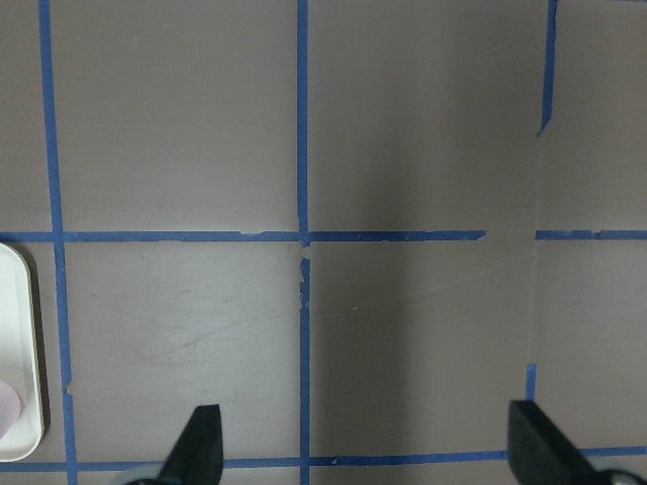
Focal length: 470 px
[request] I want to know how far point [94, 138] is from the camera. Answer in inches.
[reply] 17.9 in
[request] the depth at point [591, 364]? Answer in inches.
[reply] 19.9 in
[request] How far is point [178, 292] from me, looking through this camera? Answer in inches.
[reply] 18.7 in
